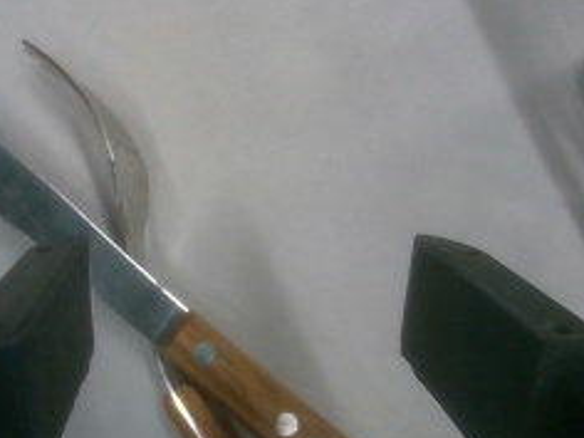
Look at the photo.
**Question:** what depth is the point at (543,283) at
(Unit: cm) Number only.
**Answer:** 17

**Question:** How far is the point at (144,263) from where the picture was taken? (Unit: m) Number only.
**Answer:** 0.15

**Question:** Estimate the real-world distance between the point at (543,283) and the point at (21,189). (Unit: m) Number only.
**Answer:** 0.15

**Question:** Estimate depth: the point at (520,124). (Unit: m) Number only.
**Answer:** 0.18

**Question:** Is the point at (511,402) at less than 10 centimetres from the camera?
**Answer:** Yep

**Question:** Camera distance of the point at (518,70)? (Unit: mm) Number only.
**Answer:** 183

